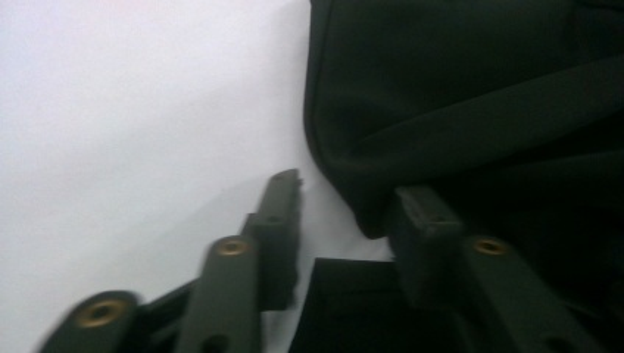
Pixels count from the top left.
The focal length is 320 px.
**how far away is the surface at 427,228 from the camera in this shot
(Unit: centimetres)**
Maybe 7.2 cm.

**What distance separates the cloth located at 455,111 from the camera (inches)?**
About 4.1 in.

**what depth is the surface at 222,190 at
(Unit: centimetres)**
11.3 cm from the camera.

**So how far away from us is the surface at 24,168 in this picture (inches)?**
About 4.3 in from the camera.

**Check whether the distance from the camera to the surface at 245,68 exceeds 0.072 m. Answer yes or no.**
yes

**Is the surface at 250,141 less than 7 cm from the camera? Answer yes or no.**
no

